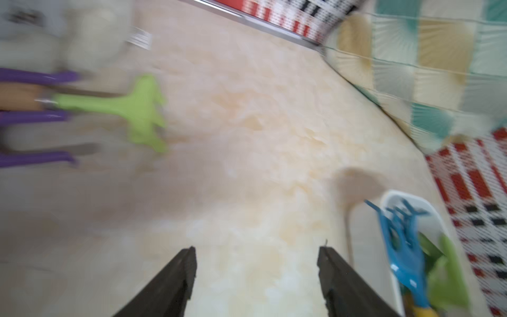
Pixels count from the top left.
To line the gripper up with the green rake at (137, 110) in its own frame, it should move 11.5 cm left and 4.8 cm up.
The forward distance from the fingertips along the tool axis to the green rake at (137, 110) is 11.0 cm.
